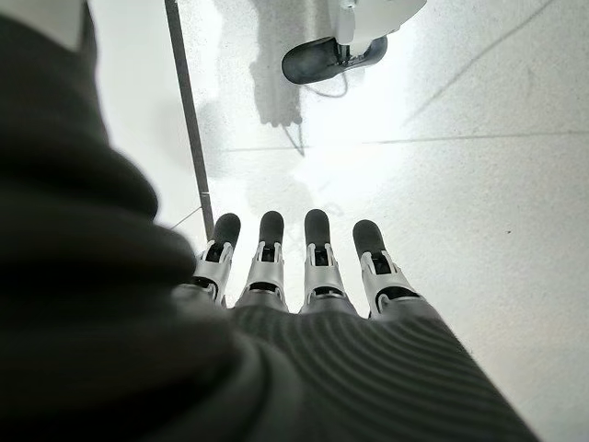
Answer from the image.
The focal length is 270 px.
what depth is the spot at (427, 116) at
[A] 85.8 cm
[B] 49.1 cm
[C] 28.1 cm
[D] 16.1 cm
Answer:
[B]
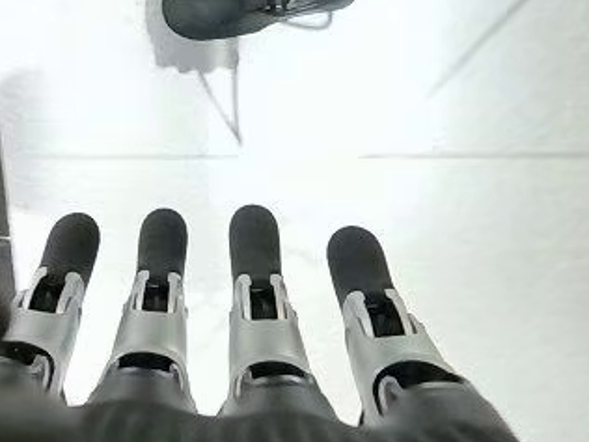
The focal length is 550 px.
what depth is the spot at (494, 151) at
[A] 31.8 cm
[B] 56.3 cm
Answer:
[B]
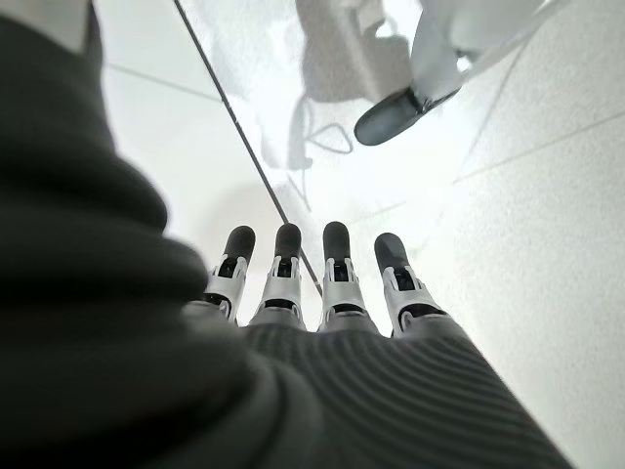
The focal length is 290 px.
what depth is the spot at (288, 134) at
[A] 54.6 cm
[B] 12.1 cm
[C] 20.0 cm
[D] 33.0 cm
Answer:
[A]
